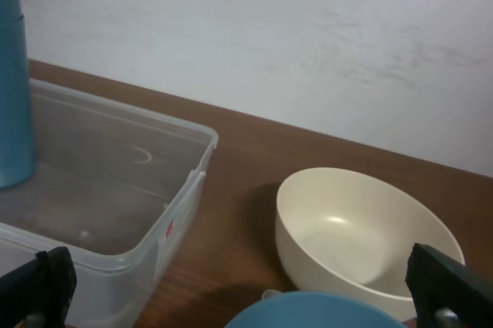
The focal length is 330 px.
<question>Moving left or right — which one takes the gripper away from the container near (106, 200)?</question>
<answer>right</answer>
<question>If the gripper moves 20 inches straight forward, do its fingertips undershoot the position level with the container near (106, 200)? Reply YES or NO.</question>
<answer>NO.</answer>
